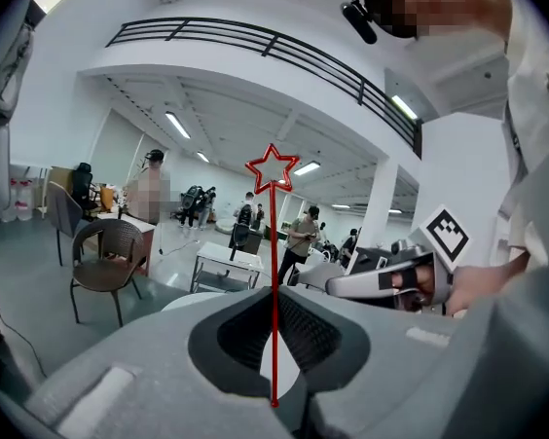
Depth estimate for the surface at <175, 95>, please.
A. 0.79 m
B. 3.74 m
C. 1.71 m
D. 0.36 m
C
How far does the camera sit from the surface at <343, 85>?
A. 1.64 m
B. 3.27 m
A
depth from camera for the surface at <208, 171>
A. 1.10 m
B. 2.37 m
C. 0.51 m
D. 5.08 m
D
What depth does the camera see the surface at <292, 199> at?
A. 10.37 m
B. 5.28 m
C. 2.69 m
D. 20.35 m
B
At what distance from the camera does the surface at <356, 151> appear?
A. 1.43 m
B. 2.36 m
B
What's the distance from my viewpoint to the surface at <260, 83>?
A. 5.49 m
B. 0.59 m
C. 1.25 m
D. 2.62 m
C
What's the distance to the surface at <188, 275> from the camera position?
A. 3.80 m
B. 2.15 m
B
